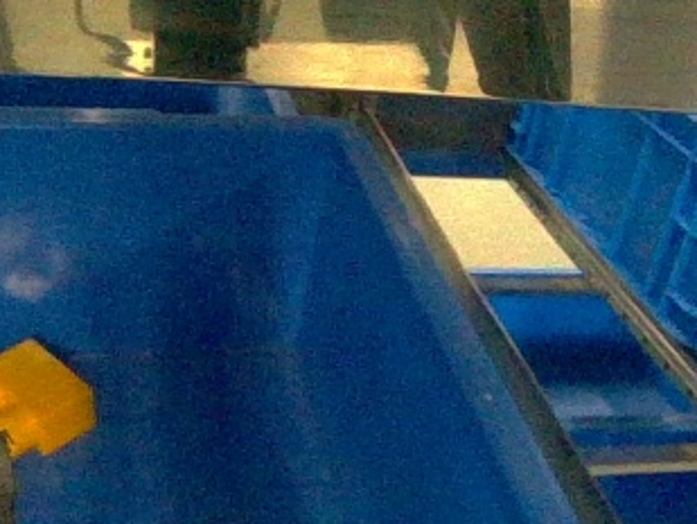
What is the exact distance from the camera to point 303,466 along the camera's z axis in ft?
1.79

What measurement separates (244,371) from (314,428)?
0.07 meters

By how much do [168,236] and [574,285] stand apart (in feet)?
1.56

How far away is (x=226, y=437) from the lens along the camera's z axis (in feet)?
1.82

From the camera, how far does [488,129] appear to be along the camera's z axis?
104.4 centimetres

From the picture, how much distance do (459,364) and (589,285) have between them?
557mm

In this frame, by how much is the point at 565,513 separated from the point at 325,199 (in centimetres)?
29.0

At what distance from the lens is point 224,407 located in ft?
1.89

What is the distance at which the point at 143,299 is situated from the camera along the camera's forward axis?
22.86 inches

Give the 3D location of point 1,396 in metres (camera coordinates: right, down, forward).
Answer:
(-0.201, 0.078, 0.517)

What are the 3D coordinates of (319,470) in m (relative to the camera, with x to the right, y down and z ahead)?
(-0.018, 0.125, 0.542)

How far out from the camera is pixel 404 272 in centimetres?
43.4

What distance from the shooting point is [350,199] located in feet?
1.69

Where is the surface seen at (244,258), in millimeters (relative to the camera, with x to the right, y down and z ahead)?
(-66, -2, 581)

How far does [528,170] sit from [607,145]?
158 mm

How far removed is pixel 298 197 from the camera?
1.845ft

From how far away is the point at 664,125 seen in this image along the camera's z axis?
749mm

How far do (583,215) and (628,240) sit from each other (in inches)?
3.59
